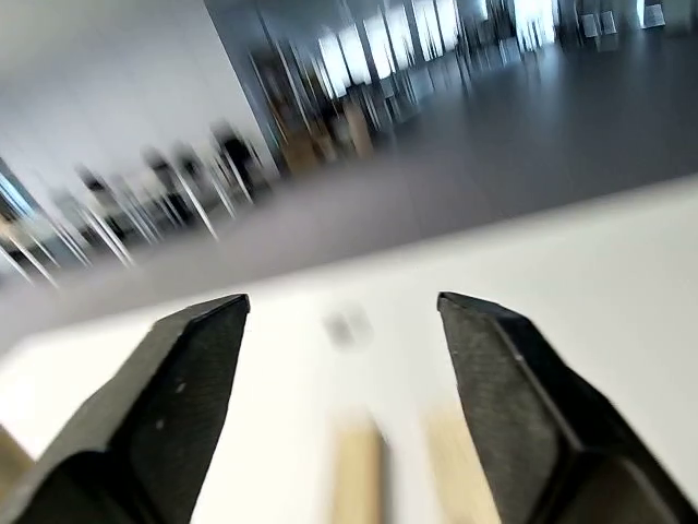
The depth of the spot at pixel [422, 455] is 8.9 in.
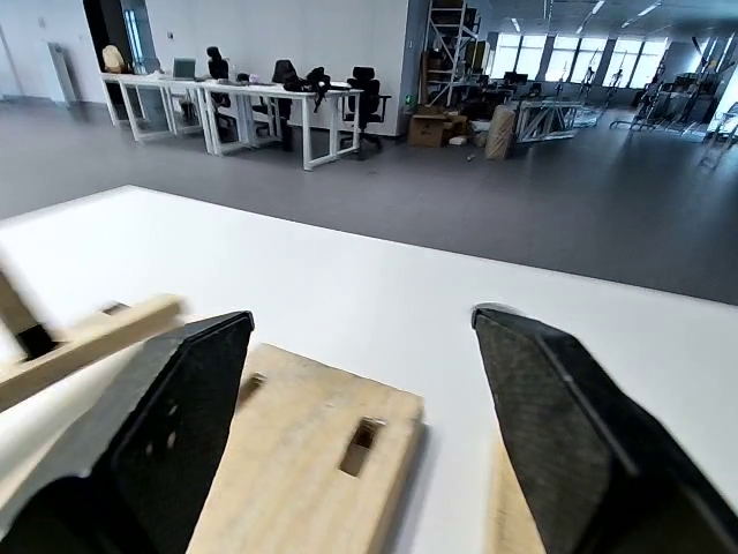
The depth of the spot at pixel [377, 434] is 8.4 in.
